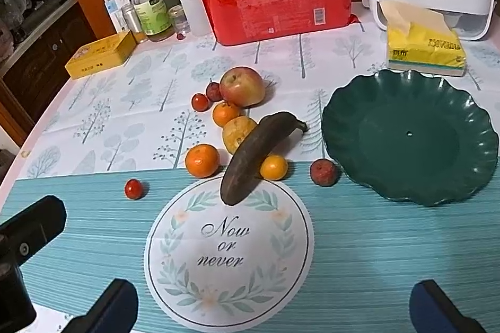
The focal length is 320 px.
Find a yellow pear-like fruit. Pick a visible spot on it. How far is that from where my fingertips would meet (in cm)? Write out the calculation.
Where the fingertips would meet: at (276, 276), depth ~ 12.9 cm
Yellow pear-like fruit: at (239, 134), depth ~ 40.4 cm
Ahead = object depth - fingertip depth = 40.4 - 12.9 = 27.5 cm
Right of the fingertips ~ -4.4 cm
Down from the fingertips ~ -10.3 cm
Distance = sqrt(ahead**2 + right**2 + down**2) = sqrt(27.5**2 + (-4.4)**2 + (-10.3)**2) = 29.7 cm
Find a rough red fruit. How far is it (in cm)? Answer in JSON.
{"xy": [324, 171], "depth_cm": 37.2}
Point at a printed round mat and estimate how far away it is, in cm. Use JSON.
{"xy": [229, 255], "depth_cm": 35.6}
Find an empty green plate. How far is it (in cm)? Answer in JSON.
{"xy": [411, 136], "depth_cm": 40.2}
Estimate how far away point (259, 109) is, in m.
0.492
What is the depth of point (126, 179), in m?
0.455
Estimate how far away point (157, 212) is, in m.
0.409
